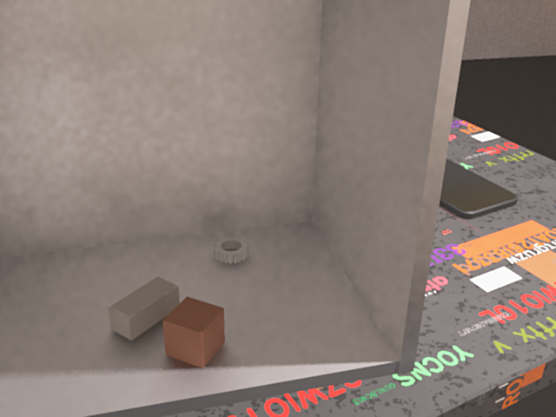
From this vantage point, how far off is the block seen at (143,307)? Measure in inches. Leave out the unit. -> 17.4
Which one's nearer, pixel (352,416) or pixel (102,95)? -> pixel (352,416)
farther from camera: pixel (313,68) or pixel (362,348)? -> pixel (313,68)
